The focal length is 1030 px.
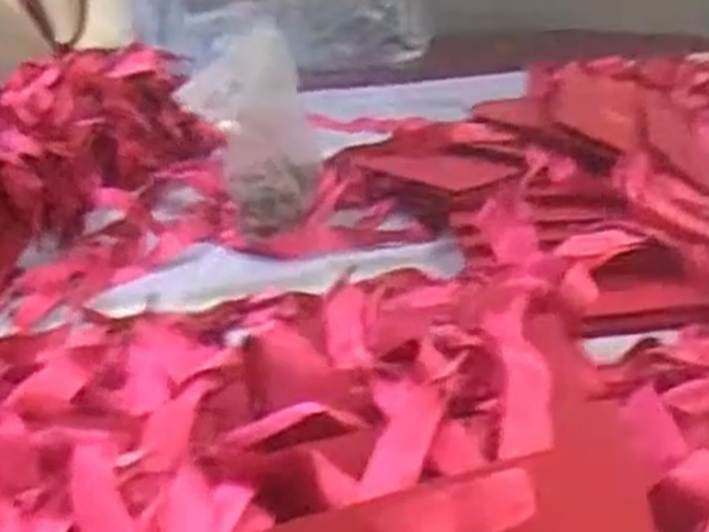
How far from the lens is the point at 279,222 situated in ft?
2.840

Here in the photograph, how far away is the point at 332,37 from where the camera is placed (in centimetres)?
134.3

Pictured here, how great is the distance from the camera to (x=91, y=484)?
1.364 feet

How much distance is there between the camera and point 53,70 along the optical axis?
1.056 metres

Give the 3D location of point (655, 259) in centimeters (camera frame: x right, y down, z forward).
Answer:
(19.9, -0.4, 69.8)

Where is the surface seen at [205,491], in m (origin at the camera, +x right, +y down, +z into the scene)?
(-0.061, 0.093, 0.422)

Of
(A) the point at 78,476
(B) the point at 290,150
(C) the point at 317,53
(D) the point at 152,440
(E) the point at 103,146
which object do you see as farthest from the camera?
(C) the point at 317,53

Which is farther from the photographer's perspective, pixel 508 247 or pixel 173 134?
pixel 173 134

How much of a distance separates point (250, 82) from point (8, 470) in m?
0.458

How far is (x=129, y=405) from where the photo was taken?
1.677 ft

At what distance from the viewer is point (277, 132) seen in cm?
83.8

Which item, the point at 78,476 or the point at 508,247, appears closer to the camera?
the point at 78,476

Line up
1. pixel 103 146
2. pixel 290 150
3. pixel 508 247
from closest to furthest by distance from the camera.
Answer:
1. pixel 508 247
2. pixel 290 150
3. pixel 103 146

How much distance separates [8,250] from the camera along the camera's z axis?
0.817 meters

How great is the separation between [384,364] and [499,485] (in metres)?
0.104

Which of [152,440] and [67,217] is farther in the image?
[67,217]

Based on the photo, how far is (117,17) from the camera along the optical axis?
121.3 centimetres

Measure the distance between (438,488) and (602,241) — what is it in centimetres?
37.1

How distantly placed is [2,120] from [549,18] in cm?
97.1

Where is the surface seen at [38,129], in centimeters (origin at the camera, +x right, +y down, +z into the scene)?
(-28.2, -12.2, 90.6)

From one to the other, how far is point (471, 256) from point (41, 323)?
0.313 m

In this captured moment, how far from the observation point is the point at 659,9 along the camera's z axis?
1591 mm

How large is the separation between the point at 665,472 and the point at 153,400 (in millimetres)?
249
